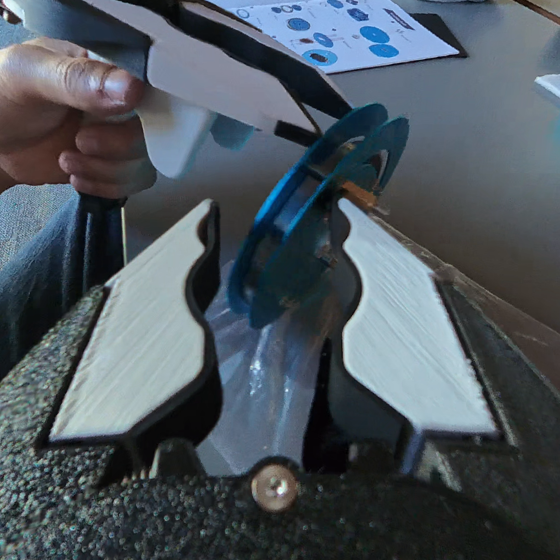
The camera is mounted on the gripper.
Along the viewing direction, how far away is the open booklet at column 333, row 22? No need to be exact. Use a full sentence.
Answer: The camera is separated from the open booklet at column 333, row 22 by 471 mm.
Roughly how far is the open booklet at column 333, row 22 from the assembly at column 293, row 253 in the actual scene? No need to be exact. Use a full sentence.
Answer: Going straight from the open booklet at column 333, row 22 to the assembly at column 293, row 253 covers 465 mm.
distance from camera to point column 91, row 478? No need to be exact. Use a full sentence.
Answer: The depth of point column 91, row 478 is 60 mm.
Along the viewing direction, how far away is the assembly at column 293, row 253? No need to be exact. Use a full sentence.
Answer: In camera coordinates, the assembly at column 293, row 253 has a depth of 146 mm.
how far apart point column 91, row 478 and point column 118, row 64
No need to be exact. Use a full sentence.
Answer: Between point column 91, row 478 and point column 118, row 64, the distance is 133 mm.
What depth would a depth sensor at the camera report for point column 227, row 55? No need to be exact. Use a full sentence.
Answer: By my estimate, point column 227, row 55 is 132 mm from the camera.
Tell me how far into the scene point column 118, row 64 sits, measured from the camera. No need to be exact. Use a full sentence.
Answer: Point column 118, row 64 sits 132 mm from the camera.
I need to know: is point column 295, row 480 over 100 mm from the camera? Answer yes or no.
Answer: no
